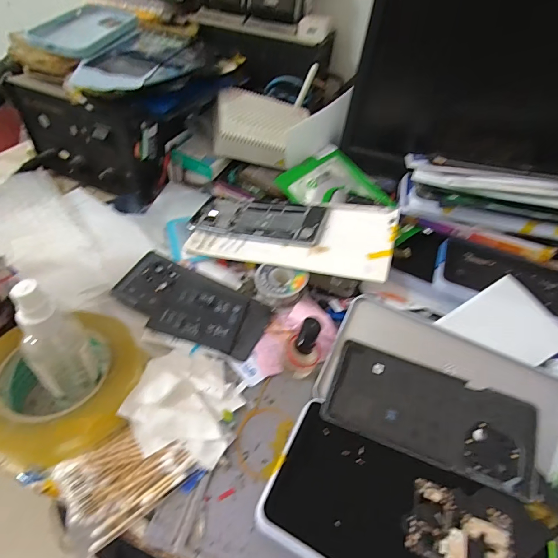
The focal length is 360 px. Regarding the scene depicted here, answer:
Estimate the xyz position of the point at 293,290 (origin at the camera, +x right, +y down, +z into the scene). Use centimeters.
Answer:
(1.5, 1.1, 36.8)

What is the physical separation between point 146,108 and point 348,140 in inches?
10.23

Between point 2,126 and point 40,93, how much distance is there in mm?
285

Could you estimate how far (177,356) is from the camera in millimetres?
330

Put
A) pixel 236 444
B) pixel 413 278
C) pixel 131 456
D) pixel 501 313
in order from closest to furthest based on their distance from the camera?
1. pixel 131 456
2. pixel 236 444
3. pixel 501 313
4. pixel 413 278

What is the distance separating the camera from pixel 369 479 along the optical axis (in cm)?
26.8

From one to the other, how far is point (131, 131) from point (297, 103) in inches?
10.18

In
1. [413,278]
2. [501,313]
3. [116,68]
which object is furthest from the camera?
[116,68]

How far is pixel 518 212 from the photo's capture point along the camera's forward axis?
1.307ft

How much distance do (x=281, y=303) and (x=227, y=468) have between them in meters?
0.17

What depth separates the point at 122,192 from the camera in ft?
1.61

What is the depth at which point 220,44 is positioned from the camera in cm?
55.6

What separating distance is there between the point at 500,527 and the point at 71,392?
13.16 inches

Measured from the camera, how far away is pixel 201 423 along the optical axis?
286 millimetres

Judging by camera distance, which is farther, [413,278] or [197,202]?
[197,202]

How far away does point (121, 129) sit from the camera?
1.399 feet

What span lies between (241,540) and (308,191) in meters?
0.38

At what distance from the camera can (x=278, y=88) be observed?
22.39 inches

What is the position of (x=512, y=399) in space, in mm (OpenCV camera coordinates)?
(191, 98, 293)

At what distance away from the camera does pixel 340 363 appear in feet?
1.03

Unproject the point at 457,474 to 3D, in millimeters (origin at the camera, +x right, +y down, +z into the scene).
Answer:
(133, 146, 268)

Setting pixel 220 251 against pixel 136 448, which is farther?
pixel 220 251

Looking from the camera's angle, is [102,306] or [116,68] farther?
[116,68]
